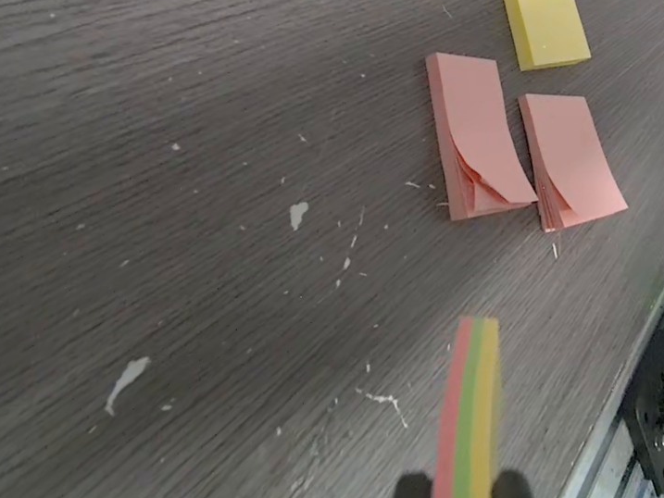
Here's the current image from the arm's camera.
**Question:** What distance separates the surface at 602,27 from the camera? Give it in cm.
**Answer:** 43.7 centimetres.

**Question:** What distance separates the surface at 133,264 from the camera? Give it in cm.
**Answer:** 19.4 centimetres.

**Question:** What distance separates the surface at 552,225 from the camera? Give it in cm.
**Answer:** 34.0 centimetres.

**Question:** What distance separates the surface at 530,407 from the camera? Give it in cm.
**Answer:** 31.7 centimetres.

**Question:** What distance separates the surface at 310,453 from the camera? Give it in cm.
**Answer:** 22.8 centimetres.

